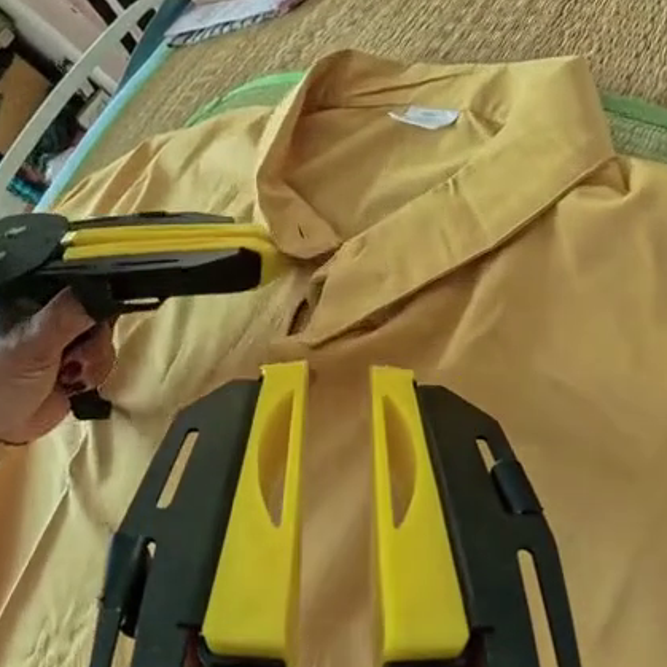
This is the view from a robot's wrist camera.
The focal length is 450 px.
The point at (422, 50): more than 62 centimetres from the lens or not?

no

